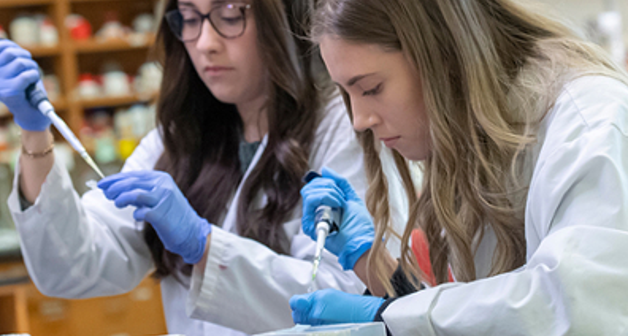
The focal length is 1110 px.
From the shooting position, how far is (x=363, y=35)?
1295 mm

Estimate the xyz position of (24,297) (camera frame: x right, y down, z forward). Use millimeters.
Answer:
(-986, 441, 3757)

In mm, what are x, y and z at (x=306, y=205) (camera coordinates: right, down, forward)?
(-10, 50, 1481)

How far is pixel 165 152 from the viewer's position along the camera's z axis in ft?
6.54

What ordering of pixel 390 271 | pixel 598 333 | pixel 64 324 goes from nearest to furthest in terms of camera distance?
1. pixel 598 333
2. pixel 390 271
3. pixel 64 324

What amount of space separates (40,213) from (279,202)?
1.26ft

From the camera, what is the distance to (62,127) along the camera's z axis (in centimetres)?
158

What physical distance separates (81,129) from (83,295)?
3252 millimetres

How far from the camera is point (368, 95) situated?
133 centimetres

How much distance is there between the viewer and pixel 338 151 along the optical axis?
5.85 ft

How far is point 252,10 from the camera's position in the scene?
71.6 inches

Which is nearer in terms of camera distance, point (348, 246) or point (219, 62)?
point (348, 246)

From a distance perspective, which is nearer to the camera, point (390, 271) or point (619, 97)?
point (619, 97)

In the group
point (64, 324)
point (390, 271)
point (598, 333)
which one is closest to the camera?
point (598, 333)

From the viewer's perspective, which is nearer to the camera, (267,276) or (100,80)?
(267,276)

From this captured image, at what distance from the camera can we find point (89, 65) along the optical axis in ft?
18.1

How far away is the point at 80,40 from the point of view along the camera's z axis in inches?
204

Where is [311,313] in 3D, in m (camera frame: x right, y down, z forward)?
(0.00, 0.17, 1.27)

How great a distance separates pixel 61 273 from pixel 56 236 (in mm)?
80

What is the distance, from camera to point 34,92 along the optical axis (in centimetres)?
164

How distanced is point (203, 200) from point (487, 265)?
691mm

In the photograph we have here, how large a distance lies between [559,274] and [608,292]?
2.0 inches

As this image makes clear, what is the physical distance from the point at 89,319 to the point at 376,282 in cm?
287
